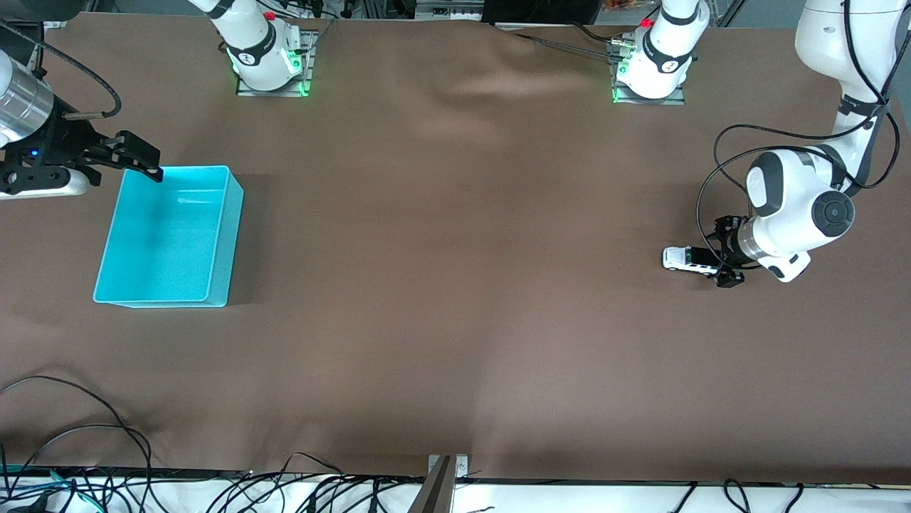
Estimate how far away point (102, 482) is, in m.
0.95
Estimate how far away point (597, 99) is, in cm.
123.7
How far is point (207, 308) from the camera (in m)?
1.06
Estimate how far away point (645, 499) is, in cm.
94.6
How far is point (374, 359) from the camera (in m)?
1.03
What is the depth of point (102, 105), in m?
1.25
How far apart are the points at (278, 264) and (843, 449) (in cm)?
129.7
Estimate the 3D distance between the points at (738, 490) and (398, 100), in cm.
119.2
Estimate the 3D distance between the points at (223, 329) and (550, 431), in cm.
75.5
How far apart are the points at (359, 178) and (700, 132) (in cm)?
89.1
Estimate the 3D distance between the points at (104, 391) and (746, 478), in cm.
137.0
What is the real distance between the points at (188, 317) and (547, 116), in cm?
100.7
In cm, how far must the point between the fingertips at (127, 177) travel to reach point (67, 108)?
15.6
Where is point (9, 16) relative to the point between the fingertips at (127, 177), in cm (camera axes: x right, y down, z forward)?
5.2, -11.4, -23.4
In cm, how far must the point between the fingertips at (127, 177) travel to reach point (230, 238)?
41.5
